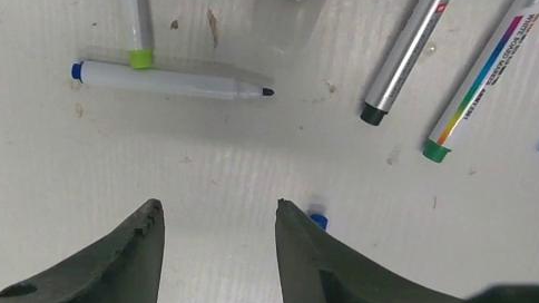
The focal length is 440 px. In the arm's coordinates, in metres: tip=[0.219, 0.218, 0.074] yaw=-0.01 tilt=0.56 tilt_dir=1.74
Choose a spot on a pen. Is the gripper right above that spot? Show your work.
Pen: at (429, 10)
Where the gripper would land: (234, 157)
Offset right in the picture ≈ 0.074 m
Offset up in the picture ≈ 0.066 m
Picture right, in the arm's axes = (cos(yaw), sin(yaw)) = (cos(-0.01), sin(-0.01)) = (1.000, -0.010)
Picture up, in the arm's axes = (-sin(yaw), cos(yaw)) = (0.010, 1.000)
Move = offset right × picture right + offset up × picture up = 0.074 × (1.000, -0.010) + 0.066 × (0.010, 1.000) = (0.075, 0.065) m
Target = tip + move = (0.219, 0.218) + (0.075, 0.065) = (0.294, 0.283) m
Length of the move = √(0.075² + 0.065²) = 0.099 m
Lined up (within 0.02 m)? 0.099 ≥ 0.02, so no
